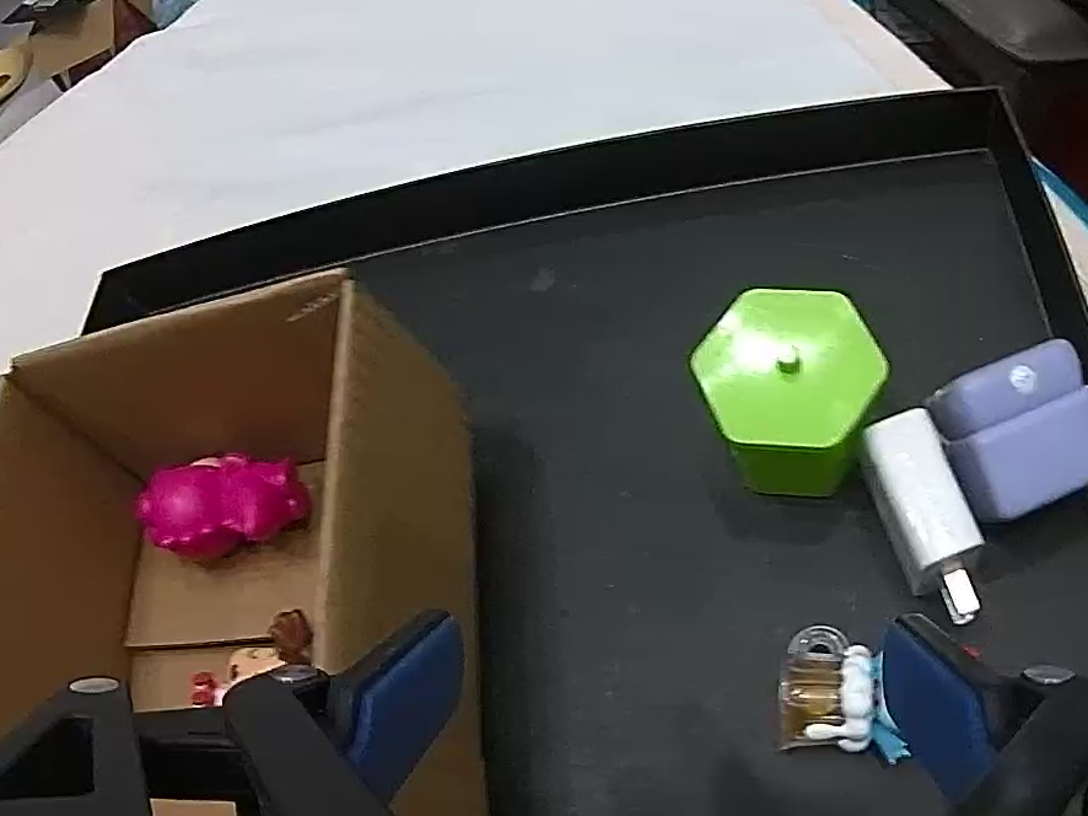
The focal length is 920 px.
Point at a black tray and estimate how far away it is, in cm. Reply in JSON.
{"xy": [646, 532], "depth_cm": 30.2}
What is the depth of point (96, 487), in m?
0.300
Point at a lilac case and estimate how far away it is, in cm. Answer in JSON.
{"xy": [1027, 428], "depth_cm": 25.0}
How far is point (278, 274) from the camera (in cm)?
38.4
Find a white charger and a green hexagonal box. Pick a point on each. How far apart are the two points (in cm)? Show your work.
White charger: pixel (922, 502), depth ≈ 25.3 cm
Green hexagonal box: pixel (787, 403), depth ≈ 26.1 cm
Difference in the image plane ≈ 4.7 cm
Depth difference = 26.1 - 25.3 = 0.8 cm
Total distance = sqrt(difference in the image plane^2 + depth difference^2) = sqrt(4.7^2 + 0.8^2) = 4.8 cm
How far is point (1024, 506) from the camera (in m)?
0.247
